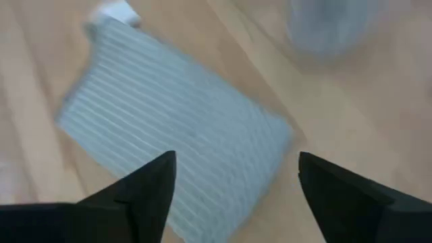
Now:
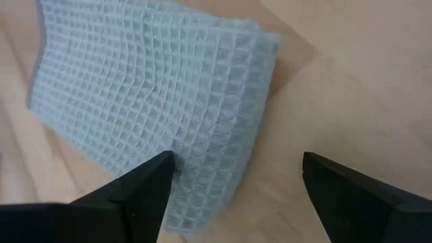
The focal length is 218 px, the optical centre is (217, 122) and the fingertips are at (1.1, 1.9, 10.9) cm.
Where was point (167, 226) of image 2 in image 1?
[188, 238]
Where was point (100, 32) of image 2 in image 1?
[153, 80]
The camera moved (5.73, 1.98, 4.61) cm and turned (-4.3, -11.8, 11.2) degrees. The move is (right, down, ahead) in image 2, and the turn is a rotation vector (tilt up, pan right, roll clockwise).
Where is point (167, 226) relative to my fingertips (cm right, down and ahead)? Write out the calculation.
Same point in image 1: (188, 238)
Lens distortion: small
With the camera's turn undone = (188, 238) rotated by (4.3, 11.8, -11.2) degrees = (254, 217)
Shift in x = 254 - 167 = 87 px
Pixels from centre = 254 - 217 = 37 px
Depth = (focal length * move right - pixels from centre * move ahead) / shift = (218 * 5.73 - 37 * 4.61) / 87 = (1249.14 - 170.57) / 87 = 1078.57 / 87 = 12.4 cm
Right of the camera = (x - centre x) * depth / focal length = (167 - 217) * 12.4 / 218 = -2.8 cm
Down from the camera = (y - centre y) * depth / focal length = (226 - 122) * 12.4 / 218 = 5.9 cm
From the fingertips = (right, down, depth) - fingertips = (-2.8, 5.9, 12.4) - (1.1, 1.9, 10.9) = (-3.9, 4.0, 1.5) cm
Between the fingers? no
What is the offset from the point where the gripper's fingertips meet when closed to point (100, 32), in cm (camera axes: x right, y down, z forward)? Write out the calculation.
Same point in image 1: (153, 80)
Lens distortion: small
With the camera's turn undone = (153, 80) rotated by (4.3, 11.8, -11.2) degrees = (191, 74)
Shift in x = 191 - 100 = 91 px
Pixels from centre = 191 - 217 = -26 px
Depth = (focal length * move right - pixels from centre * move ahead) / shift = (218 * 5.73 - (-26) * 4.61) / 91 = (1249.14 - (-119.86)) / 91 = 1369 / 91 = 15.0 cm
Right of the camera = (x - centre x) * depth / focal length = (100 - 217) * 15.0 / 218 = -8.1 cm
Down from the camera = (y - centre y) * depth / focal length = (32 - 122) * 15.0 / 218 = -6.2 cm
From the fingertips = (right, down, depth) - fingertips = (-8.1, -6.2, 15.0) - (1.1, 1.9, 10.9) = (-9.2, -8.1, 4.1) cm
Between the fingers? no
